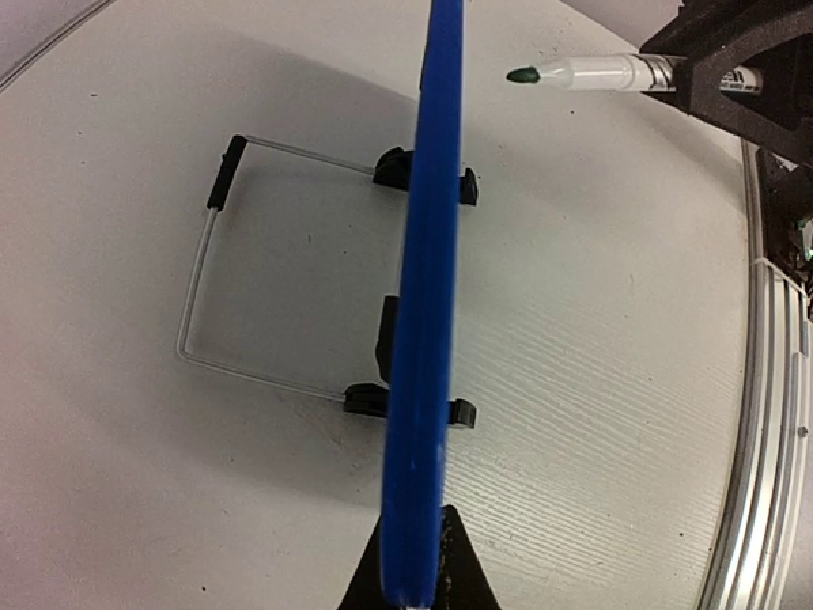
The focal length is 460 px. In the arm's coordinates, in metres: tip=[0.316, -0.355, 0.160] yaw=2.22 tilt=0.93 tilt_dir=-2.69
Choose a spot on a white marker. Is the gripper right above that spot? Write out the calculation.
White marker: at (627, 71)
Where the gripper would land: (349, 506)
Gap right in the picture ≈ 0.036 m
Gap up in the picture ≈ 0.095 m
Picture right, in the arm's axes = (cos(yaw), sin(yaw)) = (cos(2.22), sin(2.22)) = (-0.605, 0.797)
Picture up, in the arm's axes = (-sin(yaw), cos(yaw)) = (-0.797, -0.605)
Move = gap right × picture right + gap up × picture up = 0.036 × (-0.605, 0.797) + 0.095 × (-0.797, -0.605) = (-0.097, -0.029) m
Goal = tip + move = (0.316, -0.355) + (-0.097, -0.029) = (0.219, -0.384) m
Length of the move = √((-0.097)² + (-0.029)²) = 0.101 m
Lined up (within 0.02 m)? 0.101 ≥ 0.02, so no
